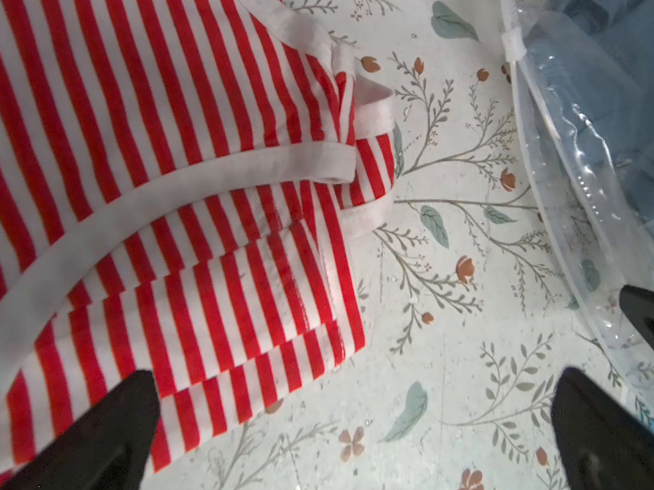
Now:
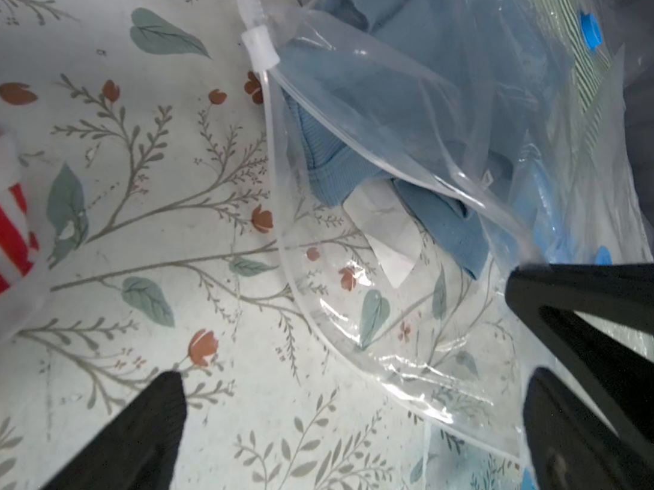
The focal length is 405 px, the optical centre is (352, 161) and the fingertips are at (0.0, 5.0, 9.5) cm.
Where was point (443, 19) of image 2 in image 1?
out of view
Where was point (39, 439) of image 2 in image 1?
[376, 299]
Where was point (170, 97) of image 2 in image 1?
[452, 73]
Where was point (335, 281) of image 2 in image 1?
[559, 242]
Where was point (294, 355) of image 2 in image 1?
[524, 295]
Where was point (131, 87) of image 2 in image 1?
[430, 63]
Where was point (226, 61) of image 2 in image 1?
[490, 45]
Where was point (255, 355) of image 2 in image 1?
[497, 287]
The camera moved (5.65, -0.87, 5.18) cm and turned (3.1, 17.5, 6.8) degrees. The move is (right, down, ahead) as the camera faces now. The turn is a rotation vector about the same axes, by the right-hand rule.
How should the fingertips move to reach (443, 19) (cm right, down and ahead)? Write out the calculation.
Same point in image 1: out of view, so can't triangulate
Depth ~ 26.6 cm
Right of the camera ~ 5.9 cm
Down from the camera ~ -8.7 cm
From the fingertips = (right, down, depth) - fingertips = (5.9, -8.7, 26.6) - (0.0, 5.0, 9.5) = (5.9, -13.7, 17.1) cm
Would closing now pinch that exact spot? no
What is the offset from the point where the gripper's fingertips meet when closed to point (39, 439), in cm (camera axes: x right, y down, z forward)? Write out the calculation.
Same point in image 1: (376, 299)
Lens distortion: small
With the camera's turn undone = (376, 299) rotated by (-3.1, -17.5, -6.8) degrees = (268, 331)
Shift in x = 268 - 39 = 229 px
Pixels from centre = 268 - 352 = -84 px
Depth = (focal length * move right - pixels from centre * move ahead) / shift = (405 * 5.65 - (-84) * 5.18) / 229 = (2288.25 - (-435.12)) / 229 = 2723.37 / 229 = 11.9 cm
Right of the camera ~ -9.3 cm
Down from the camera ~ 7.7 cm
From the fingertips = (right, down, depth) - fingertips = (-9.3, 7.7, 11.9) - (0.0, 5.0, 9.5) = (-9.3, 2.7, 2.4) cm
Would closing now pinch that exact spot? no
